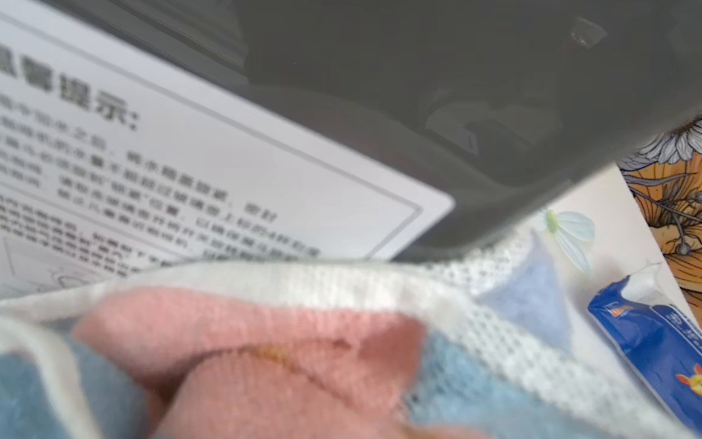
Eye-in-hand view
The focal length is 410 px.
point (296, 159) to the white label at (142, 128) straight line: 2.5 cm
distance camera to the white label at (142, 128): 5.8 cm
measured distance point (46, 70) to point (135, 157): 1.8 cm
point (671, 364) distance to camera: 35.4 cm
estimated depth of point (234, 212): 7.0 cm
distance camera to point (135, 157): 6.2 cm
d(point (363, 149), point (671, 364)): 38.3 cm
